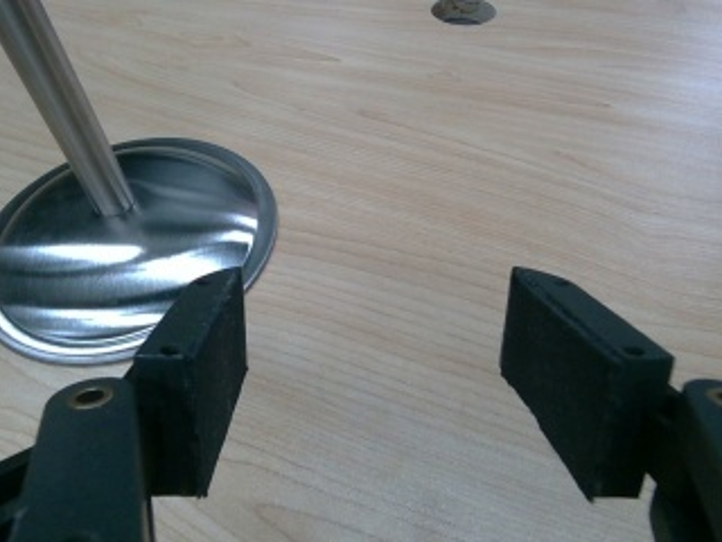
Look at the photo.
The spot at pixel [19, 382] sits 188 mm from the camera.
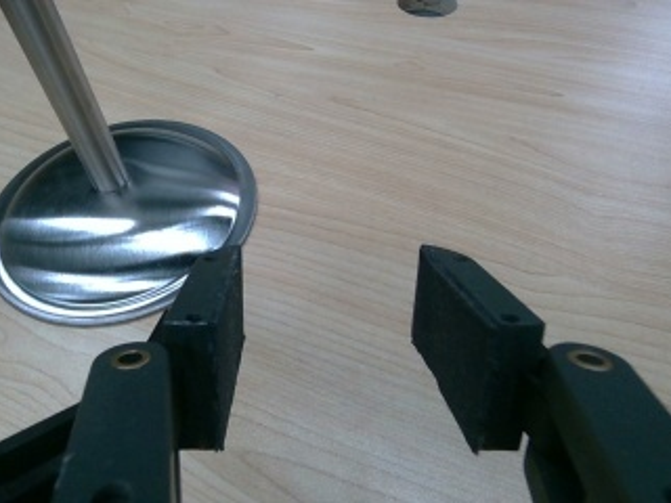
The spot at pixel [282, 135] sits 281 mm from the camera.
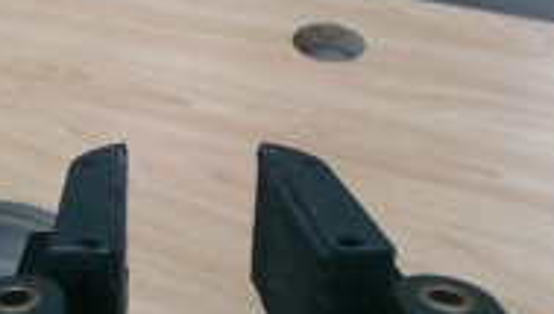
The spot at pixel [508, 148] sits 387 mm from the camera.
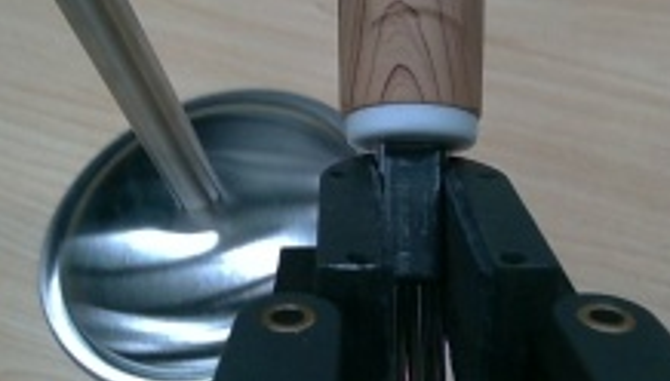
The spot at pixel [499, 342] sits 77 mm from the camera.
